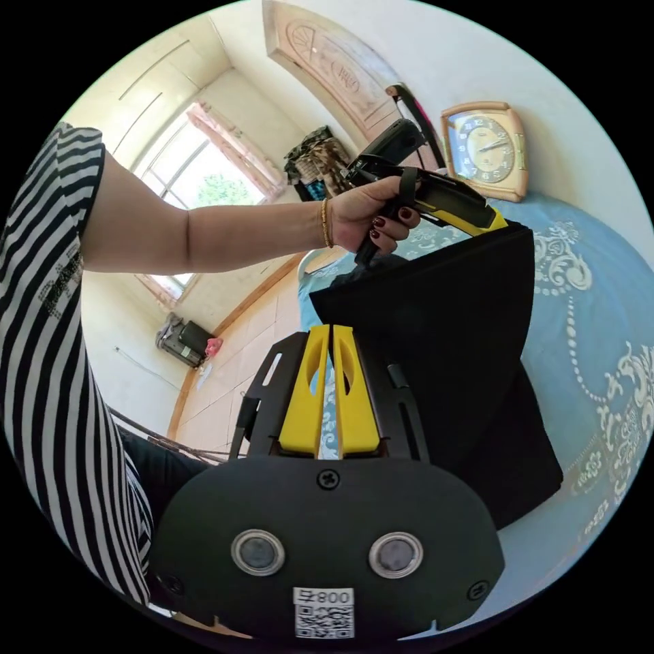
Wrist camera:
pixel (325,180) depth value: 113 cm
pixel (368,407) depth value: 7 cm
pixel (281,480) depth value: 4 cm
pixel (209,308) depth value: 226 cm
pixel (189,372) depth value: 230 cm
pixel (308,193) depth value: 141 cm
